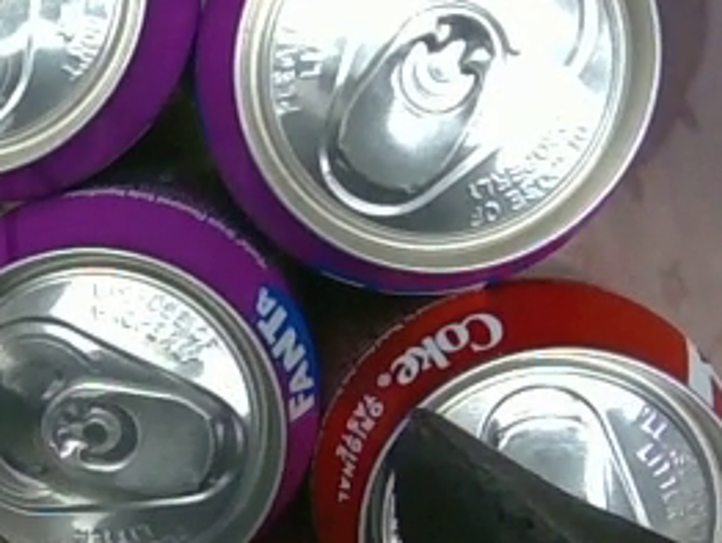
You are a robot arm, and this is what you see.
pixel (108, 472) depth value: 15 cm
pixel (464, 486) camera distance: 12 cm
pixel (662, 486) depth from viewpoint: 16 cm
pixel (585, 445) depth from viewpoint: 16 cm
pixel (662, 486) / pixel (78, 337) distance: 8 cm
